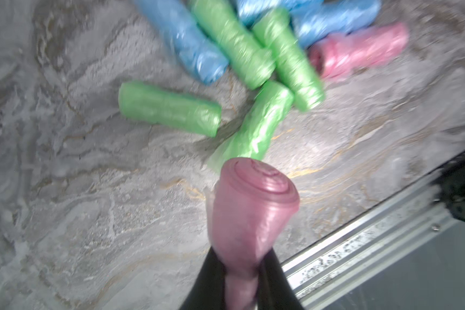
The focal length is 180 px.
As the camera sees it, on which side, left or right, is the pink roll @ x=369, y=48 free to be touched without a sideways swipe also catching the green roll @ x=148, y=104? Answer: right
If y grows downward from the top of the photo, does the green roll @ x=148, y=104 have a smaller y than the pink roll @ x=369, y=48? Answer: no
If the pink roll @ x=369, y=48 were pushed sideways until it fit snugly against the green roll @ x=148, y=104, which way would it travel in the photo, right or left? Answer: left
